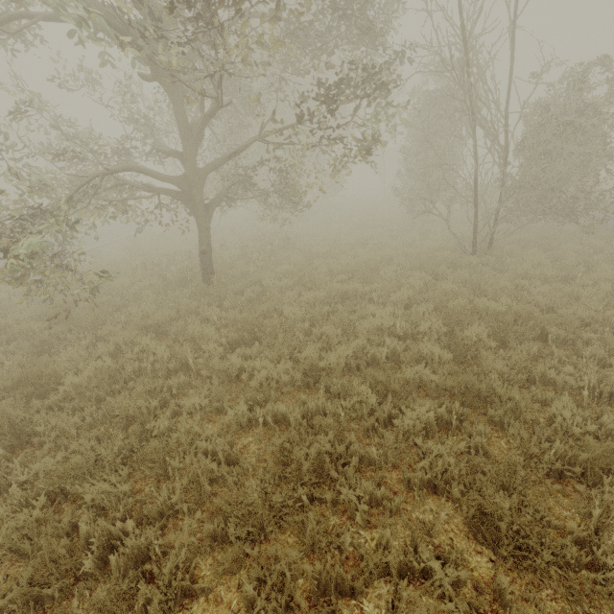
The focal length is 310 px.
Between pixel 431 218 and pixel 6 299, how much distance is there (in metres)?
18.9

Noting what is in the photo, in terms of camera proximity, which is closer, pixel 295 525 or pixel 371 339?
pixel 295 525

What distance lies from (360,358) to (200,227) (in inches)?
240

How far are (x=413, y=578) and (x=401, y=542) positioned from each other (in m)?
0.30

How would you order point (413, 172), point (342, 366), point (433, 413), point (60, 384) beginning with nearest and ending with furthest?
point (433, 413), point (342, 366), point (60, 384), point (413, 172)

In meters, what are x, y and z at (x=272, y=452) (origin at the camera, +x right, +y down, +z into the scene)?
(-0.45, 1.91, 4.03)

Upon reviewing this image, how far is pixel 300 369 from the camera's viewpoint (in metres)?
4.99

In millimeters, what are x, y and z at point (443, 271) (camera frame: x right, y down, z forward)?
(4046, -1036, 9086)

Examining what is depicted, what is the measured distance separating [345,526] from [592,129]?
1472 centimetres

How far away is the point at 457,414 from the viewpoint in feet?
14.1

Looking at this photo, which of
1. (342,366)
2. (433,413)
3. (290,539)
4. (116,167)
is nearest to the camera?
(290,539)

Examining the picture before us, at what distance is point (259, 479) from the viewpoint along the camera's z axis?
356 centimetres

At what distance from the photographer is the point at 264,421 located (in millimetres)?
4477

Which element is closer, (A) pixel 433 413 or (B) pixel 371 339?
(A) pixel 433 413

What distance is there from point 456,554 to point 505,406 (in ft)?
7.42

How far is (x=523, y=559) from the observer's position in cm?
282

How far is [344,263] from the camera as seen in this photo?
33.3ft

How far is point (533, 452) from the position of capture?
3.36 m

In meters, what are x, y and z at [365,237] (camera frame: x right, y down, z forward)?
(2.68, -3.21, 14.17)

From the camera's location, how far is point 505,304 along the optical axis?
657 centimetres

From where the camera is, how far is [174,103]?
7730 millimetres

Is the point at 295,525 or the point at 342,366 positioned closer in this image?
the point at 295,525

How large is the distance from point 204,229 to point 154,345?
4.17 meters
